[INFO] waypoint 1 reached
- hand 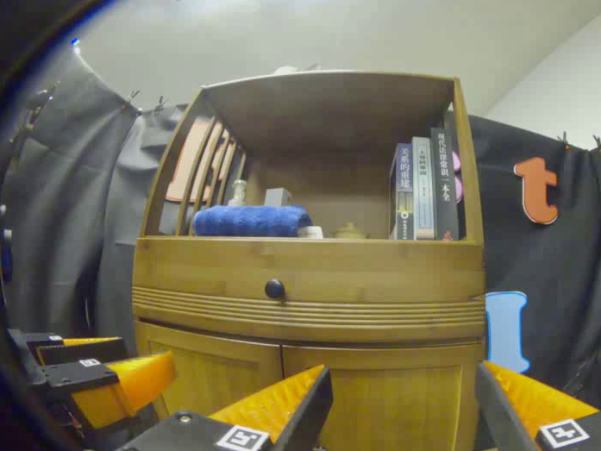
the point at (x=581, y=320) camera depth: 18 in.
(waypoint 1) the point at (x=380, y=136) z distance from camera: 27 in.
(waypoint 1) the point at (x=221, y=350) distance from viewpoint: 13 in.
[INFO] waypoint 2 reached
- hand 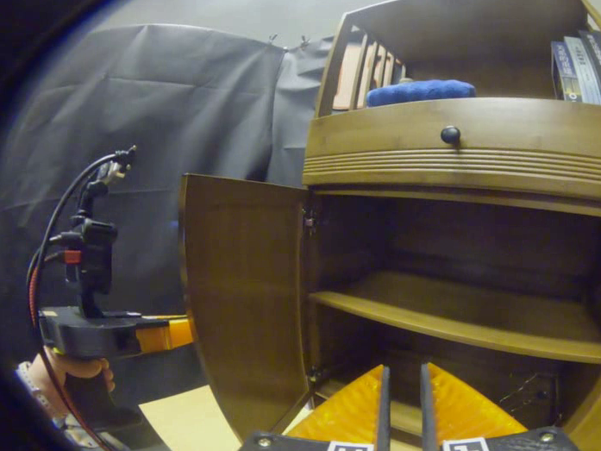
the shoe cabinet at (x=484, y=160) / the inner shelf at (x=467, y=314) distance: 11 in.
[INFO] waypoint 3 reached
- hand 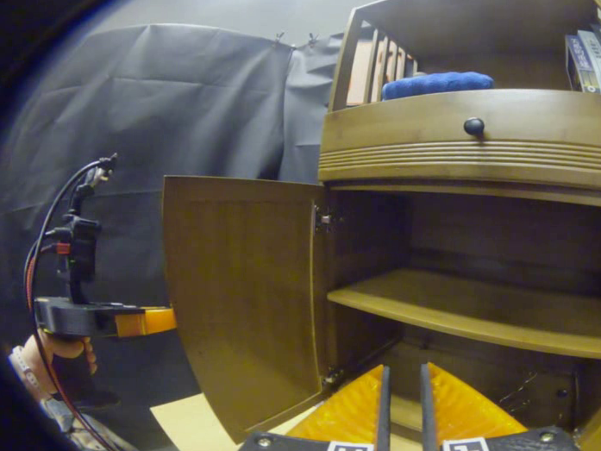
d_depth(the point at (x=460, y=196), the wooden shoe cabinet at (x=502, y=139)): 13 in.
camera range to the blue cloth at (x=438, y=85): 12 in.
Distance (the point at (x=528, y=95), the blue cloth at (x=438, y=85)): 5 in.
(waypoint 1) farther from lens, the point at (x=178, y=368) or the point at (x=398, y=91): The point at (x=398, y=91).
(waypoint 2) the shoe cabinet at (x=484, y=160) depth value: 10 in.
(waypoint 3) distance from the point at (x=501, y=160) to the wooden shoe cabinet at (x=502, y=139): 1 in.
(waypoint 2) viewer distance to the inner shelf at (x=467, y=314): 14 in.
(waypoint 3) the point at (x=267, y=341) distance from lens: 16 in.
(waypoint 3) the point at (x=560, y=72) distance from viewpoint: 14 in.
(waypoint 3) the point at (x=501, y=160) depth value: 9 in.
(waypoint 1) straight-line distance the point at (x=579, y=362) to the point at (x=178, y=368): 42 in.
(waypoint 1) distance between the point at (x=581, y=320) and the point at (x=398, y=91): 37 in.
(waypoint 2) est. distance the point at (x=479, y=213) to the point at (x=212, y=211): 21 in.
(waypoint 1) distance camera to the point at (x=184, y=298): 14 in.
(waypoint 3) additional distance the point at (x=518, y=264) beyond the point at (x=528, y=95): 10 in.
